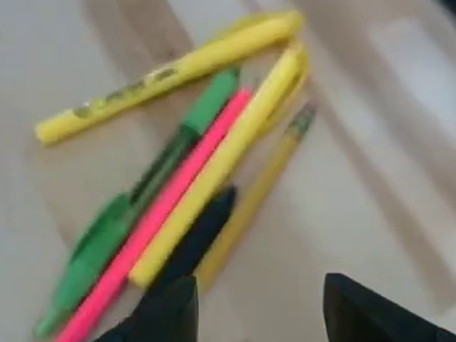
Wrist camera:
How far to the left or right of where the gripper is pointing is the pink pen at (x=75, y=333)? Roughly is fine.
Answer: 6 cm left.
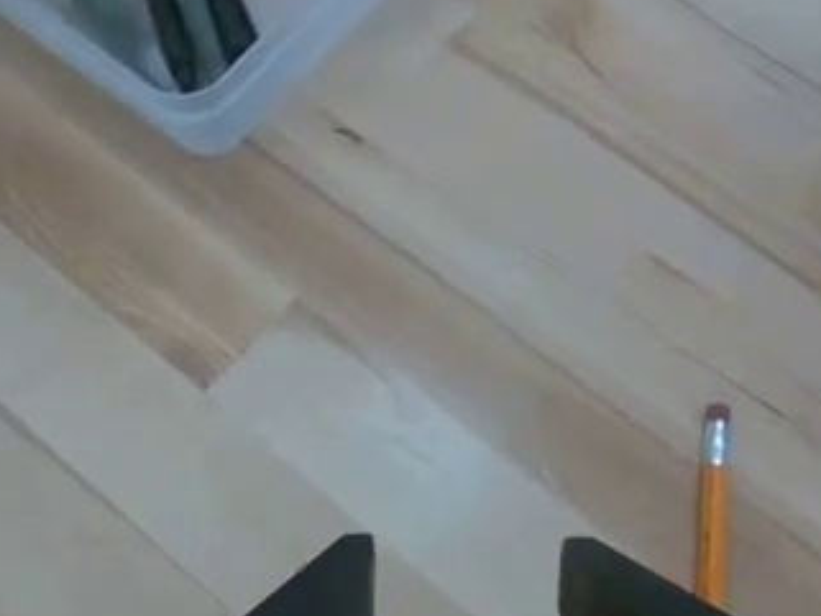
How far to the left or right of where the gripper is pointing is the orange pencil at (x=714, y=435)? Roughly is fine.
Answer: 9 cm right.
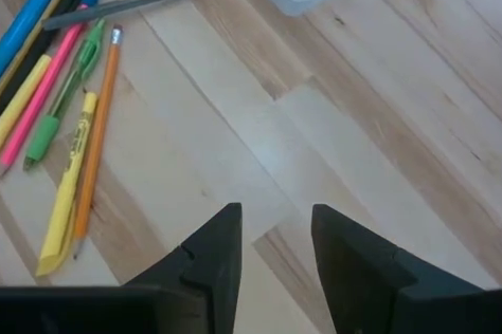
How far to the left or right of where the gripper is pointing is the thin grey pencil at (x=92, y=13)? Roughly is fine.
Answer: 14 cm left.
